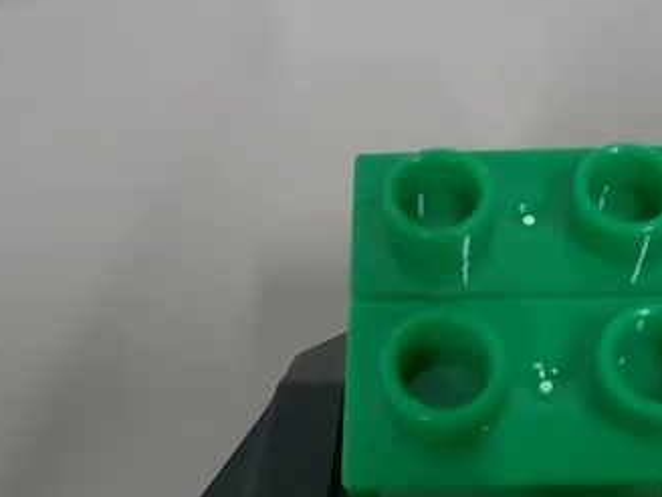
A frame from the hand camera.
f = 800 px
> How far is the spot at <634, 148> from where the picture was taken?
From the lens, the spot at <634, 148> is about 74 mm away.
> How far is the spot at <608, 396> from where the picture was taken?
From the lens, the spot at <608, 396> is about 61 mm away.
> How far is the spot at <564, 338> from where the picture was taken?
From the lens, the spot at <564, 338> is about 67 mm away.
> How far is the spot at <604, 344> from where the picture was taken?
From the lens, the spot at <604, 344> is about 64 mm away.
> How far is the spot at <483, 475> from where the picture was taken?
From the lens, the spot at <483, 475> is about 62 mm away.
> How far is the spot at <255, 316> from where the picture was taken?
From the lens, the spot at <255, 316> is about 110 mm away.
